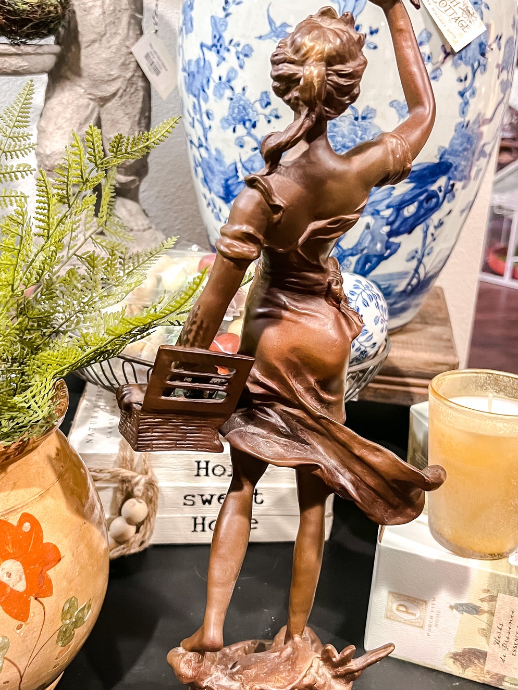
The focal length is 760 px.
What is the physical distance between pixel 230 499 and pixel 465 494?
19cm

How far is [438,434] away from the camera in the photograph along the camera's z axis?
57 cm

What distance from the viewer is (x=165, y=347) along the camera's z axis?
1.21 ft

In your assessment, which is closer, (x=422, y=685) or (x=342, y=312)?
(x=342, y=312)

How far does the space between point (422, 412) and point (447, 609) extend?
0.20m

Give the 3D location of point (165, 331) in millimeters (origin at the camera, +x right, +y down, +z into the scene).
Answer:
(-83, -12, 670)

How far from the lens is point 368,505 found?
0.44 m

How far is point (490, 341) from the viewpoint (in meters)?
2.22

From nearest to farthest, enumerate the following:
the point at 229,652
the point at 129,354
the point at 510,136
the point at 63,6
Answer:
the point at 229,652 < the point at 129,354 < the point at 63,6 < the point at 510,136

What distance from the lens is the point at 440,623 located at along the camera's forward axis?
0.57 meters

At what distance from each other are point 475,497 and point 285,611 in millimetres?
189

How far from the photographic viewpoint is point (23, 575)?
1.37 feet

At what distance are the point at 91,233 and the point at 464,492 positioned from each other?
0.32 metres

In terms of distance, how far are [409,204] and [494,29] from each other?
18 centimetres

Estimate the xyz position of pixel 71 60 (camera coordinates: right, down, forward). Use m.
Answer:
(-0.23, -0.35, 0.92)

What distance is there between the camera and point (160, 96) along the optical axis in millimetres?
1093

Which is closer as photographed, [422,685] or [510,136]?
[422,685]

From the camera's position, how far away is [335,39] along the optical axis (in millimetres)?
369

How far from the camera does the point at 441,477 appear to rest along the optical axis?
0.43m

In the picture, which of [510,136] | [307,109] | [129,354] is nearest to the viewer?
[307,109]

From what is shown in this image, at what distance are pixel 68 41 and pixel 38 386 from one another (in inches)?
25.9

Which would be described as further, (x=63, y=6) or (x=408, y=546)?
(x=63, y=6)

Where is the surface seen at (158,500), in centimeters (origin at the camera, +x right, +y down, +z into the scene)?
(-9, 14, 67)
